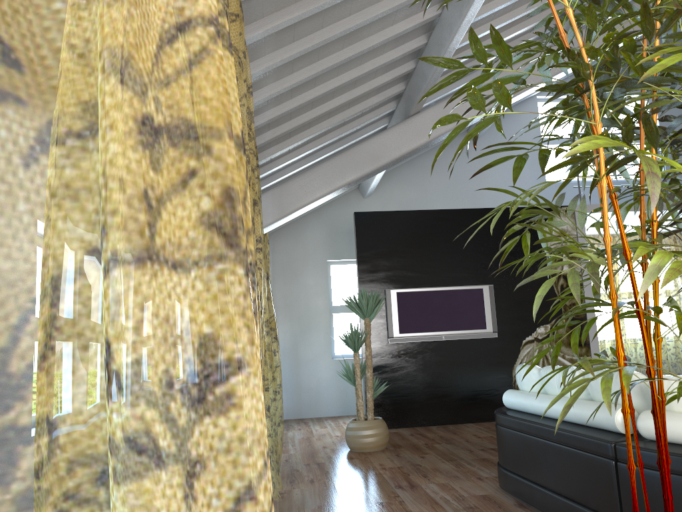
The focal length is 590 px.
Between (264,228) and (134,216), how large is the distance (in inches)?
316

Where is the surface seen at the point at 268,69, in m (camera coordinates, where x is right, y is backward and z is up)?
(-0.46, -3.73, 1.18)

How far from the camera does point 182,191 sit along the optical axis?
12.8 metres

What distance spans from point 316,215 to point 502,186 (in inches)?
117

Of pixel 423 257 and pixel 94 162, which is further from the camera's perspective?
pixel 94 162

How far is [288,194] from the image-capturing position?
219 inches

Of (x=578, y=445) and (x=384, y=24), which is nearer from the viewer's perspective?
(x=578, y=445)

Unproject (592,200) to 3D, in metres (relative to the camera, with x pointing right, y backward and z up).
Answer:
(4.00, -9.40, 0.89)

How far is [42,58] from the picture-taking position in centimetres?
626

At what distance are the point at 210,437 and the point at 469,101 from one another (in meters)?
13.4

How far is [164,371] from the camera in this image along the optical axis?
37.9 feet

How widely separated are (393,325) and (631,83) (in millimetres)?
5767

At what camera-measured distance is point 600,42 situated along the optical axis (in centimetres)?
615

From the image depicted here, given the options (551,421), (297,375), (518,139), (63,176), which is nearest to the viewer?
(551,421)

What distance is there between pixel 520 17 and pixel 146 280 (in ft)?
29.7

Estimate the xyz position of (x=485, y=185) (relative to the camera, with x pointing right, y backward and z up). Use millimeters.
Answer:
(2262, -9266, 1102)

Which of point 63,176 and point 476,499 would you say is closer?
point 476,499

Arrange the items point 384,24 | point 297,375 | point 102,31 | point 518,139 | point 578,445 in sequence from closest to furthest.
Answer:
point 578,445
point 384,24
point 102,31
point 297,375
point 518,139

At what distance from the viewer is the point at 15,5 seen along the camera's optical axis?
593cm

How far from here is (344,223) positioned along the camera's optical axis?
29.4 ft

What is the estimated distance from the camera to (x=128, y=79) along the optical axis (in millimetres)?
11503

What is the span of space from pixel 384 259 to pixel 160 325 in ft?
19.6

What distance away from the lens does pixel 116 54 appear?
10.7 metres
